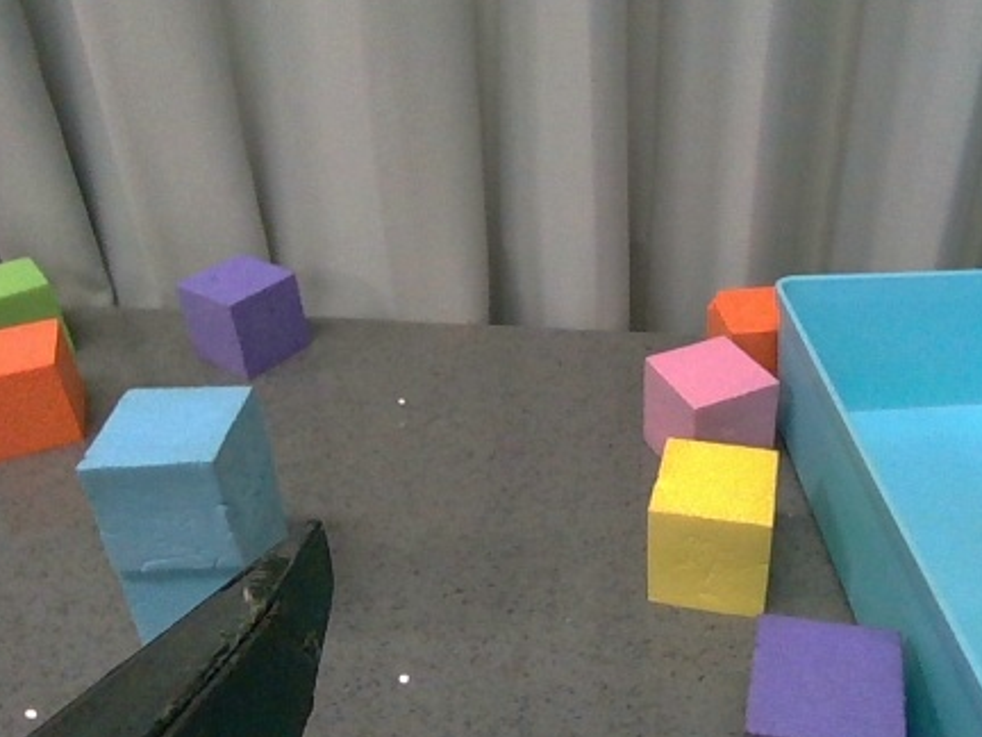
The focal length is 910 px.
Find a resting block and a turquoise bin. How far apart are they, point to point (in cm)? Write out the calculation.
Resting block: at (248, 326), depth ~ 62.9 cm
Turquoise bin: at (976, 412), depth ~ 59.7 cm
Difference in the image plane ~ 49.7 cm
Depth difference = 62.9 - 59.7 = 3.2 cm
Distance = sqrt(difference in the image plane**2 + depth difference**2) = sqrt(49.7**2 + 3.2**2) = 49.8 cm
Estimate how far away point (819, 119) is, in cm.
67.4
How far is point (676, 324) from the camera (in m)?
0.744
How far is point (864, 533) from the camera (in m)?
0.413
